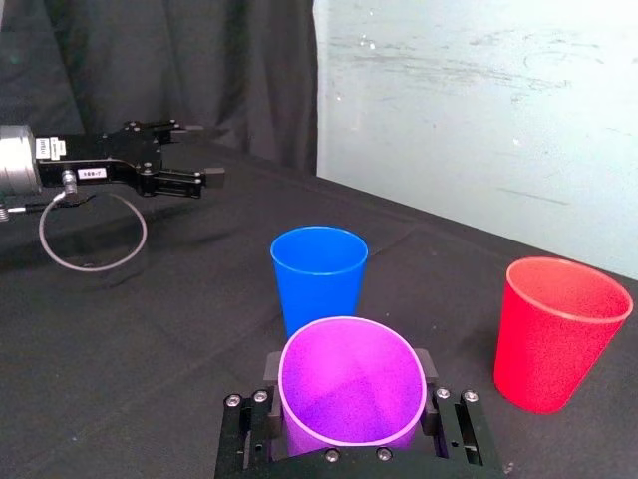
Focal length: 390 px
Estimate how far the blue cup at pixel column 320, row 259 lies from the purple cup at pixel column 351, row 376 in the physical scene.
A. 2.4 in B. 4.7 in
B
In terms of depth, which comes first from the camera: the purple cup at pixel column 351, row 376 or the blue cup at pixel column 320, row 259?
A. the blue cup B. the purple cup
B
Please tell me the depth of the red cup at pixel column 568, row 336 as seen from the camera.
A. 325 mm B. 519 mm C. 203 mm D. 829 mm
C
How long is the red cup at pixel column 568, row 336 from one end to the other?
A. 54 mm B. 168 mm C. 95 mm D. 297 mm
C
